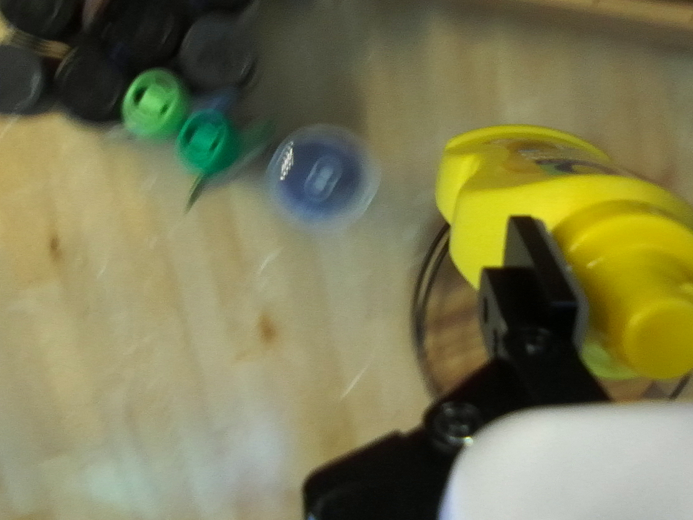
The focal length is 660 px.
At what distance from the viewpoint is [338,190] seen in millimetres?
384

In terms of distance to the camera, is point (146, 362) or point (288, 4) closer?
point (288, 4)

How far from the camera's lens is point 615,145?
0.530m

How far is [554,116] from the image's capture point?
520 mm

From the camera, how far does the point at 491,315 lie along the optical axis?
137mm

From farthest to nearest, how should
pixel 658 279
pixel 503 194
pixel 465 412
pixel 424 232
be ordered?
pixel 424 232
pixel 503 194
pixel 658 279
pixel 465 412

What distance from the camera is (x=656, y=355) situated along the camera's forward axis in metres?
0.131

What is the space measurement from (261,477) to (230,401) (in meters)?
0.074

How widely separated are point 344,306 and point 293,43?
20.9 cm

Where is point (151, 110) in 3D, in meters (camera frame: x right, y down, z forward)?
(-0.102, -0.079, 0.348)

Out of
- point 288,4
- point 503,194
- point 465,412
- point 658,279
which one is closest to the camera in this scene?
point 465,412

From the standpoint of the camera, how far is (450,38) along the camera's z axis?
499 millimetres

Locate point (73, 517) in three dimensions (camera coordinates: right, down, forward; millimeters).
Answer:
(-226, 214, 558)

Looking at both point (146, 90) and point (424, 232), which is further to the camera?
point (424, 232)

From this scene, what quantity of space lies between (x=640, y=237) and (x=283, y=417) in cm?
45.2

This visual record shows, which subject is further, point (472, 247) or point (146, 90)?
point (146, 90)

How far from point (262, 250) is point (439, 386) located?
181 millimetres

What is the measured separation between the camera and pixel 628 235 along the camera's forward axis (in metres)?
0.143

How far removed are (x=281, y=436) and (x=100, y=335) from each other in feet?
0.551

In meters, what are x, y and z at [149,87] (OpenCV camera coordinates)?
(-0.103, -0.091, 0.350)

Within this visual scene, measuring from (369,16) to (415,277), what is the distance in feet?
0.677

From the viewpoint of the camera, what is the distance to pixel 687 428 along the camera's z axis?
0.076m

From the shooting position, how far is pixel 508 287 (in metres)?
0.136
